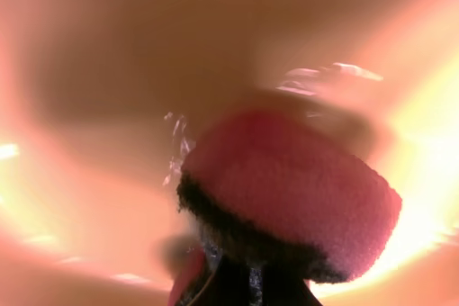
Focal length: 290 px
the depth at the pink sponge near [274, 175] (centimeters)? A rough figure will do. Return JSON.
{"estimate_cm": 7}
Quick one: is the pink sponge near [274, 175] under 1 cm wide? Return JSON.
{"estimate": false}
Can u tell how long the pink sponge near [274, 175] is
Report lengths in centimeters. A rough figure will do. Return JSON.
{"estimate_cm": 6}
